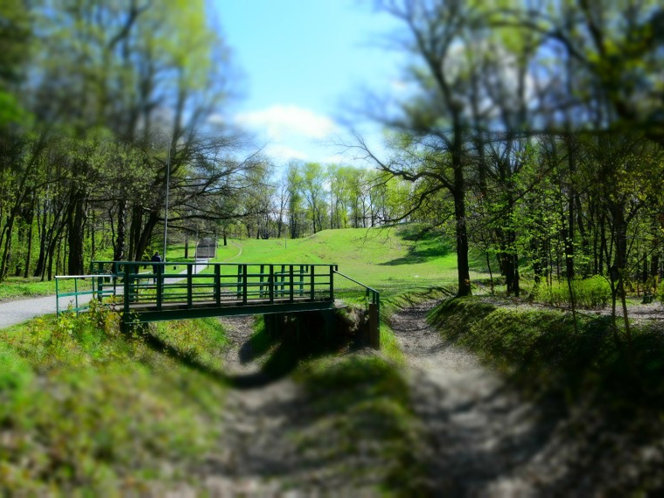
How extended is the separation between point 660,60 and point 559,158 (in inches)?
56.1

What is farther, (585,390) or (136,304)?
(136,304)

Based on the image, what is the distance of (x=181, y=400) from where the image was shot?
142 centimetres

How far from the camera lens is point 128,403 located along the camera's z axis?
1.37m

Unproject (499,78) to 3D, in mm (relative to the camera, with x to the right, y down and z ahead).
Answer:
(637, -646, 1647)

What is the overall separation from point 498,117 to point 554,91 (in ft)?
0.70

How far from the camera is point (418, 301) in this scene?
23.8 metres

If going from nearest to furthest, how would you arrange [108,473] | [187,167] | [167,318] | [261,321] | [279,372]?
[108,473]
[279,372]
[187,167]
[167,318]
[261,321]

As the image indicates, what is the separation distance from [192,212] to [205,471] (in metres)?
16.6

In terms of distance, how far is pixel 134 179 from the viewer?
4.75 meters

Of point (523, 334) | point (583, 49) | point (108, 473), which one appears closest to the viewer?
point (108, 473)

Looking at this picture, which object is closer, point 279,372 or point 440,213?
point 279,372

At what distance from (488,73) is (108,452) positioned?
71.2 inches

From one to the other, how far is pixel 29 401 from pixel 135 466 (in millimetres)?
361

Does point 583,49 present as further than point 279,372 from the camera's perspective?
No

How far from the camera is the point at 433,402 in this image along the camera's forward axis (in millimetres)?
1428

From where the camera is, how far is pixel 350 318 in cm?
1145

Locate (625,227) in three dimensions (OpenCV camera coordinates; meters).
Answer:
(4.51, -0.34, 6.65)

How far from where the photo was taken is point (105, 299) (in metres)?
9.16

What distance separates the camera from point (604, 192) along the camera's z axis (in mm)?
4599

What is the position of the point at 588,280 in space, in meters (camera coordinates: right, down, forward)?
(7.27, 0.89, 12.31)

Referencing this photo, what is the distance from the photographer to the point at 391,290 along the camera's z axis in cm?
2396

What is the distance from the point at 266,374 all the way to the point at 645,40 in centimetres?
180
